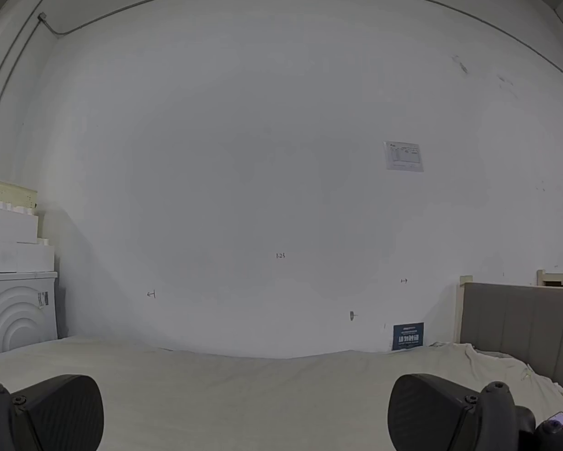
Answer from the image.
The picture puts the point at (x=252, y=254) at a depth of 1.19 m.
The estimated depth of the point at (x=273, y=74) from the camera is 1.34 m.
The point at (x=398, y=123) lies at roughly 1.30 m from the camera.
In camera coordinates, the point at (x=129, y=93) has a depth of 1.34 m.
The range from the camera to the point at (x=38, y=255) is 0.96 m.
